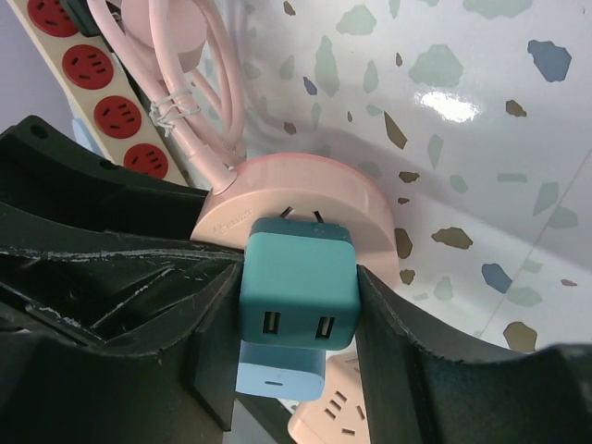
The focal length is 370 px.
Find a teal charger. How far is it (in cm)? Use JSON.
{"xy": [301, 302], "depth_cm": 11.7}
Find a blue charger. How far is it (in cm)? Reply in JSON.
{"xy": [272, 372], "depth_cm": 14.9}
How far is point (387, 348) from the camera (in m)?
0.089
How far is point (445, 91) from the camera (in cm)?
14.4
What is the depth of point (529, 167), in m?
0.134
